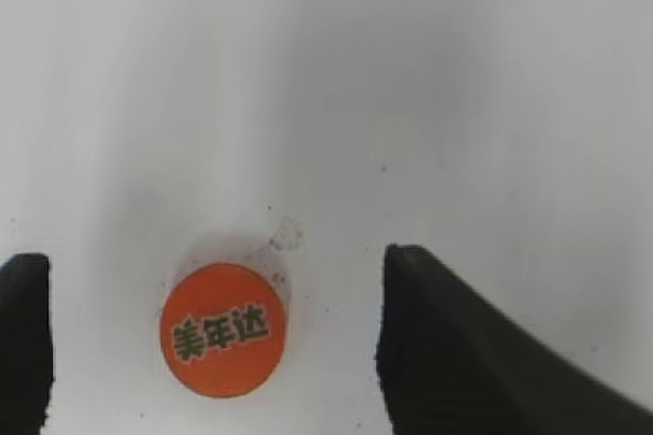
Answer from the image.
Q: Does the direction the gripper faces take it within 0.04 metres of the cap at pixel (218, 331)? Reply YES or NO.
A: YES.
